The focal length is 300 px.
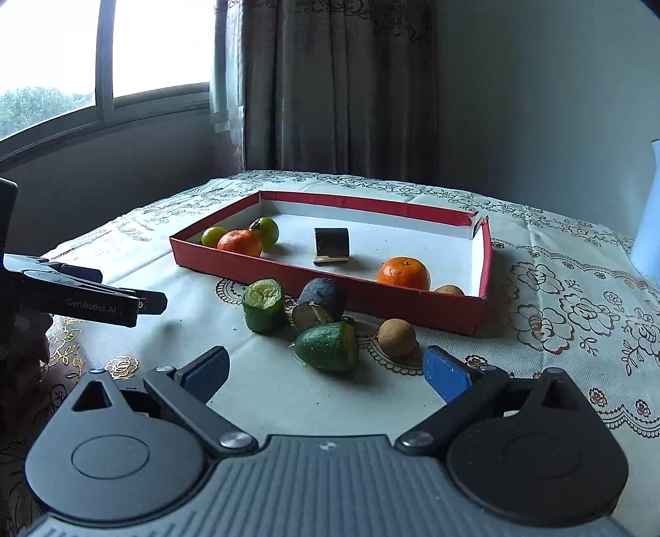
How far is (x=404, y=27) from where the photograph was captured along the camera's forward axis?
900 millimetres

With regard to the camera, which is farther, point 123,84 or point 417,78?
point 417,78

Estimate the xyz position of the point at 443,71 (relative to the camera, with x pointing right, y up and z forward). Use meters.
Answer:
(0.494, 0.860, 1.031)

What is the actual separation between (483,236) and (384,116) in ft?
3.12

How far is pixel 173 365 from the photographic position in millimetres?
191

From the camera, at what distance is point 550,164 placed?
2.704ft

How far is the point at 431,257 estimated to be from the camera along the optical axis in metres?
0.32

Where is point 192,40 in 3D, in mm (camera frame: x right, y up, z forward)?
(-444, 774, 728)

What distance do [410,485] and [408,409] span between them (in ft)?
0.43

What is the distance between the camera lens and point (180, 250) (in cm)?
30.2

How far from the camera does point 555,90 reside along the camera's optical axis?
0.70m

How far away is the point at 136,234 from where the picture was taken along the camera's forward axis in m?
0.42

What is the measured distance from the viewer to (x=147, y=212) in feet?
1.69

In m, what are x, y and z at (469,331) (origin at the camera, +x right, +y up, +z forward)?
(0.107, -0.042, 0.211)

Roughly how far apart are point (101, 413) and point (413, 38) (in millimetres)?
1421

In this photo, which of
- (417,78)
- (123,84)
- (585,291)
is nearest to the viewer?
(585,291)

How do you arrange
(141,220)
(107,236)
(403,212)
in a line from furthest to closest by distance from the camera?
(141,220) > (107,236) > (403,212)

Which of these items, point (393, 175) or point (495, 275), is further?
point (393, 175)

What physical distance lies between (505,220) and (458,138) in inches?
34.15

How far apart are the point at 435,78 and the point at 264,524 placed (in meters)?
1.44

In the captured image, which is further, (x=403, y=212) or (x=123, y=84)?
(x=123, y=84)

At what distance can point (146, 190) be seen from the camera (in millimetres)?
822

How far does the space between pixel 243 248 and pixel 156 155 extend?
759 millimetres
